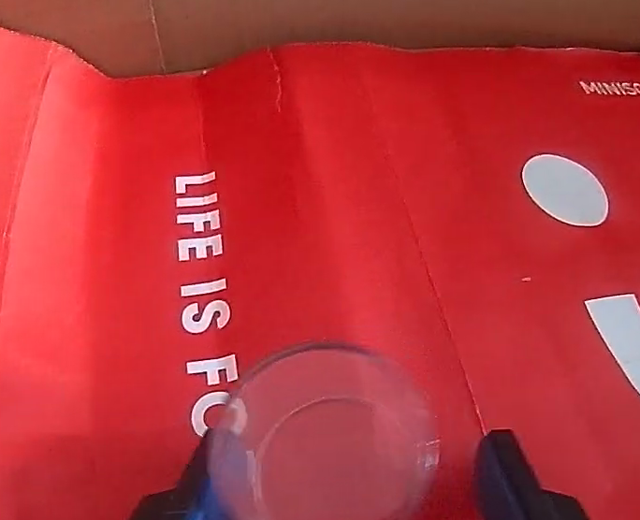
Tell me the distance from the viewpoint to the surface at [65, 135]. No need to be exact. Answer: Approx. 17 centimeters
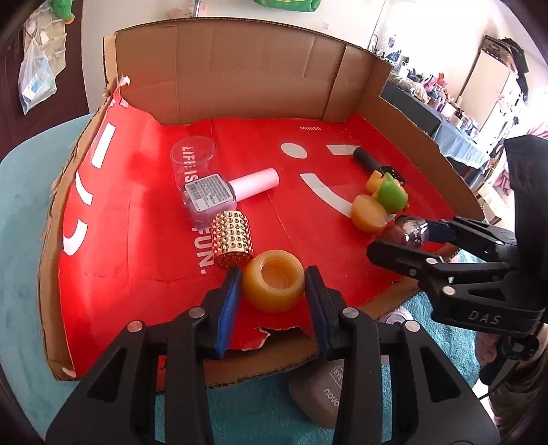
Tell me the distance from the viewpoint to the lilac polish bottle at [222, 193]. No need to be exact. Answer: Approx. 15 centimeters
